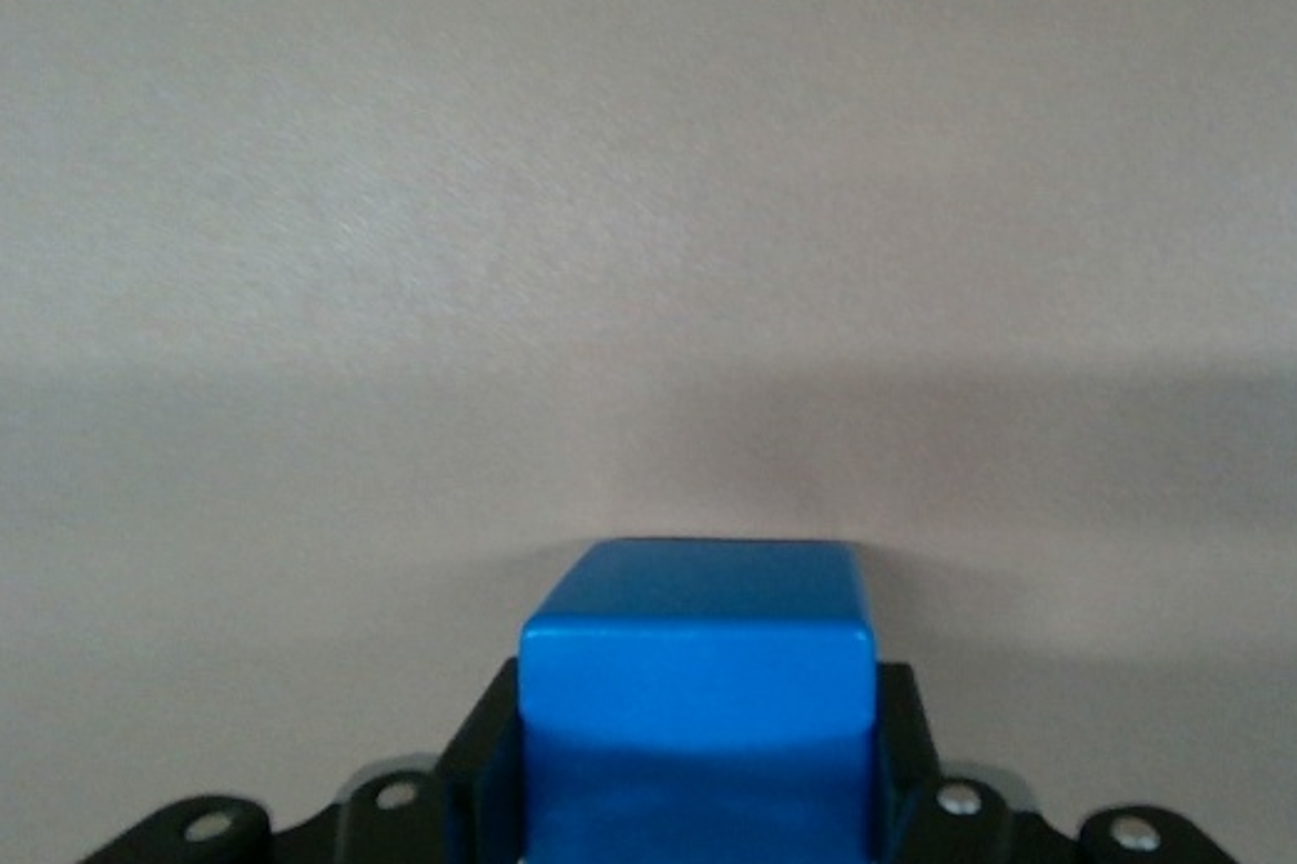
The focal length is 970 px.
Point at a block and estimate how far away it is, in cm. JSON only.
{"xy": [698, 708], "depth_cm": 13.5}
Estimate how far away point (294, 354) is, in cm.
18.6
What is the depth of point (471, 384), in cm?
18.5
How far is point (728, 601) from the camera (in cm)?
14.6
